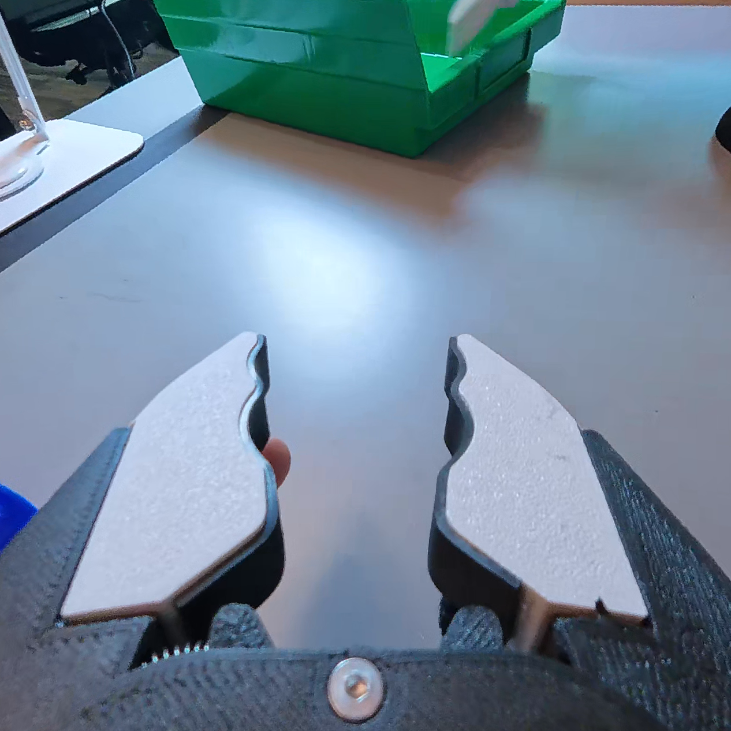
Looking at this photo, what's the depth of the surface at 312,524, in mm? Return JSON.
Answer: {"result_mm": 180}
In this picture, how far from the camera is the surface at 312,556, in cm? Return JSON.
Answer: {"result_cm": 17.2}
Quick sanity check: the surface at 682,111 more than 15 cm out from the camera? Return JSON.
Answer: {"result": true}
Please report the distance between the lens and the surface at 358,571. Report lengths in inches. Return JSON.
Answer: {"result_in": 6.6}
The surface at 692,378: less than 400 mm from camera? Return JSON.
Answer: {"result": true}
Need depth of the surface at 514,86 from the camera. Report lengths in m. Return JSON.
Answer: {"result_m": 0.419}
